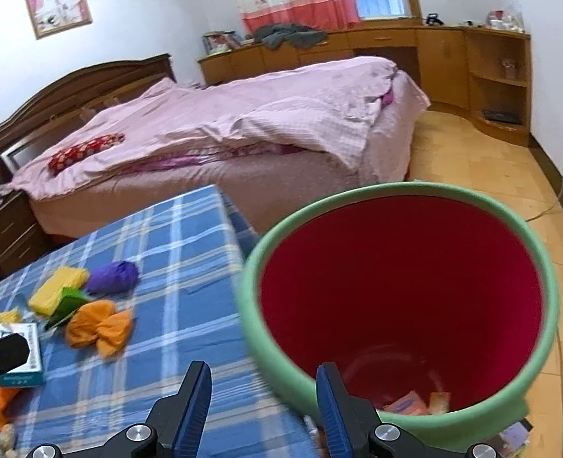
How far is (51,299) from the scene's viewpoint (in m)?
0.32

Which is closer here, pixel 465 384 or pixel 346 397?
pixel 346 397

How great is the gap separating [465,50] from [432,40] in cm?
30.8

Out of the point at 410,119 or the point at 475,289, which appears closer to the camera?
the point at 475,289

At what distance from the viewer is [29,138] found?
5.620 ft

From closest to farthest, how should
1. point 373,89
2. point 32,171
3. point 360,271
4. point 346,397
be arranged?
point 346,397
point 360,271
point 373,89
point 32,171

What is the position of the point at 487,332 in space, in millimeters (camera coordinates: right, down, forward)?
(215, 97, 279)

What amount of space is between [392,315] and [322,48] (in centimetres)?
302.3

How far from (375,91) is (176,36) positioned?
2747mm

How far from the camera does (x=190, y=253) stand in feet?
1.16

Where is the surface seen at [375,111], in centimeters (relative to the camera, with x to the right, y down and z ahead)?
(29.2, -37.5, 96.5)

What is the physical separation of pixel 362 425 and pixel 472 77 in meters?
2.73

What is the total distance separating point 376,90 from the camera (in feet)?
4.04

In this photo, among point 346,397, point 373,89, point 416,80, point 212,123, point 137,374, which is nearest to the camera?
point 346,397

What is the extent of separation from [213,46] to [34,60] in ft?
6.91

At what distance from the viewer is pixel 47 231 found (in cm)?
159.8

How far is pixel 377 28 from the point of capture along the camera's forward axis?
246.5cm

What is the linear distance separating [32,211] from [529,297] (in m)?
2.15

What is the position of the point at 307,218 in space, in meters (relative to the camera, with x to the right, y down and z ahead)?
(0.024, -0.010, 0.307)

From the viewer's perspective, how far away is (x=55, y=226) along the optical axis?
1.52 m

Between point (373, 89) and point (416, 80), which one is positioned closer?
point (373, 89)

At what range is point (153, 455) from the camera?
0.06 metres

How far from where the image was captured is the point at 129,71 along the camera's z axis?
8.089ft
